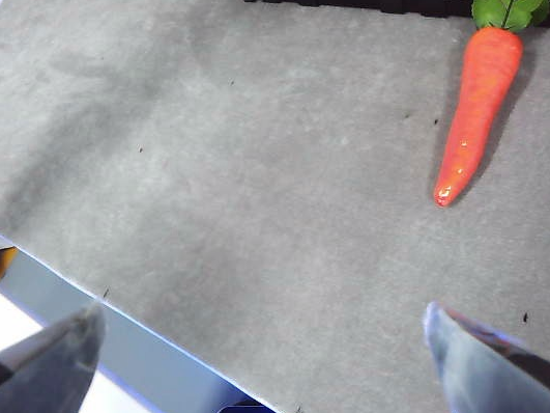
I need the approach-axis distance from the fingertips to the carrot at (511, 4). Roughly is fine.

About 0.26 metres.

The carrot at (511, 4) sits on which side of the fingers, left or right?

Right.

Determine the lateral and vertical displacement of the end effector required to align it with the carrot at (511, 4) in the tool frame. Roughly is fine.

0.18 metres right and 0.10 metres up.

